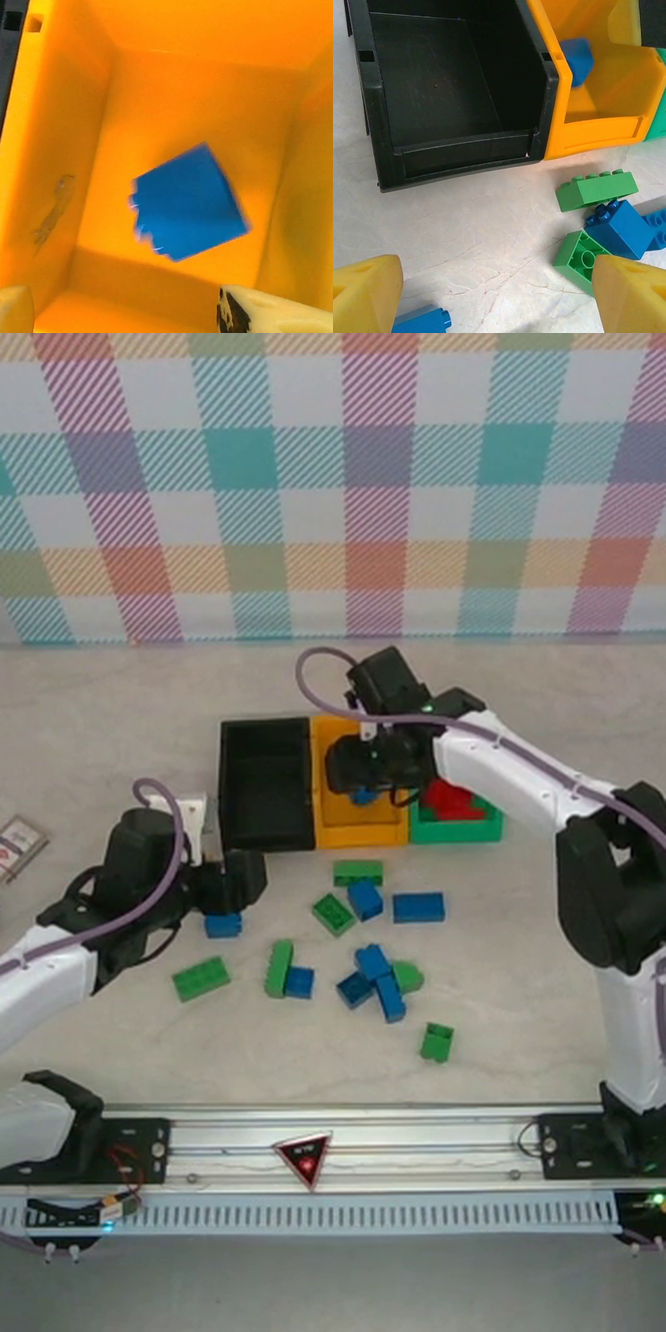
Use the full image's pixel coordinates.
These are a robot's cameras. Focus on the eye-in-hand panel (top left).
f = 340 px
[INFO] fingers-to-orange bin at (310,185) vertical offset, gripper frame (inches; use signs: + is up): +0.6
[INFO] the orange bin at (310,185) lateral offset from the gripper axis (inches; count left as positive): -2.7
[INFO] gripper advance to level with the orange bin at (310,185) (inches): 1.6
